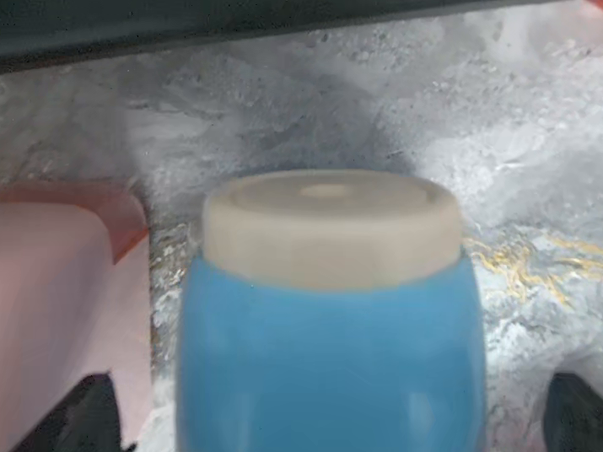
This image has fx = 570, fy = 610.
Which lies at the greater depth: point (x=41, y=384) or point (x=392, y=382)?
Point (x=41, y=384).
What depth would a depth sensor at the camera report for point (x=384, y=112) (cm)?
Roughly 16.1cm.
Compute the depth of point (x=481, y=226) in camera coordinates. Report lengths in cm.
Roughly 16.6cm.
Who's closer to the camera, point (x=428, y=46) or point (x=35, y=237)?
Point (x=35, y=237).
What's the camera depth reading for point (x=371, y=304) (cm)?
Roughly 8.9cm.
